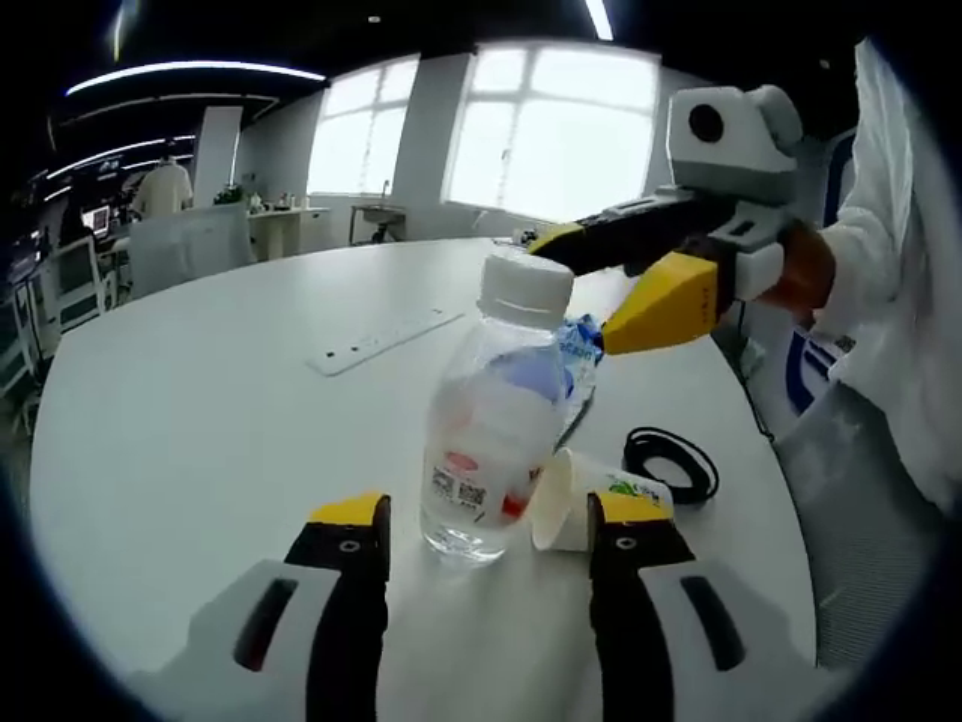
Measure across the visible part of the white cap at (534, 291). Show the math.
True size: about 2.9 cm
Edges: (483, 281), (568, 298)
Apparent size = sqrt((568 - 483)^2 + (298 - 281)^2) = 87 px
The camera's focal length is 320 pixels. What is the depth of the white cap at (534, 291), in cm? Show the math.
Depth = focal length * true size / apparent size = 320 * 2.9 / 87 = 10.7 cm
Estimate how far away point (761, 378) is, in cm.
129.5
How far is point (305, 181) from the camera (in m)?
3.410
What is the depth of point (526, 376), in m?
0.109
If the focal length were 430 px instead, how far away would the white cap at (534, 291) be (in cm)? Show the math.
Depth = focal length * true size / apparent size = 430 * 2.9 / 87 = 14.3 cm
